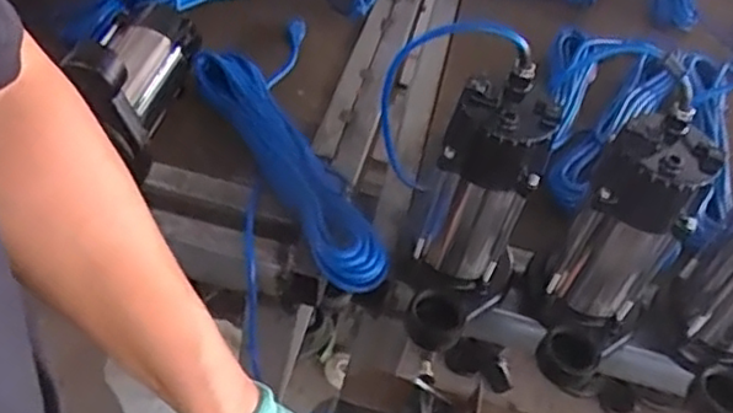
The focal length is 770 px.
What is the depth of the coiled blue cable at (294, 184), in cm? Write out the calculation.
Edge pixels: (210, 51), (373, 290)
Real span ≈ 31.6 cm
Span in the image = √((373 - 210)² + (290 - 51)²) = 289 px
Distance from the camera = focal length × real span / span in the image = 770 × 31.6 / 289 = 84.2 cm
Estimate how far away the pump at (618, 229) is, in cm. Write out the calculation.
Edge pixels: (687, 111), (553, 382)
Real span ≈ 27.8 cm
Span in the image = √((687 - 553)² + (382 - 111)²) = 302 px
Distance from the camera = focal length × real span / span in the image = 770 × 27.8 / 302 = 70.9 cm
